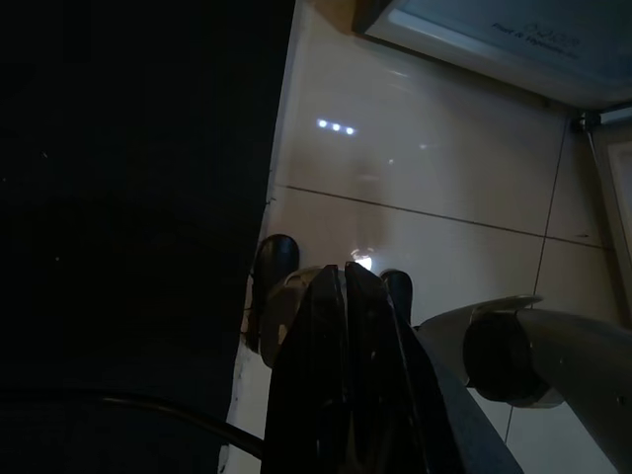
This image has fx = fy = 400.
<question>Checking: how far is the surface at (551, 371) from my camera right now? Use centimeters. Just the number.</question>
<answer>28.1</answer>
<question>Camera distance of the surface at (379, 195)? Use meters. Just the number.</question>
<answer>0.683</answer>
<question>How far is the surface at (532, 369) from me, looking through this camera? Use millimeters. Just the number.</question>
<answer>290</answer>
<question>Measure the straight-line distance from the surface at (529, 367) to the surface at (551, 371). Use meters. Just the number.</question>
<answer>0.015</answer>
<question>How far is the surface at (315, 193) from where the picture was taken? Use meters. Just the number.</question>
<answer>0.655</answer>
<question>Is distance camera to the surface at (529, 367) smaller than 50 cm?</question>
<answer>yes</answer>
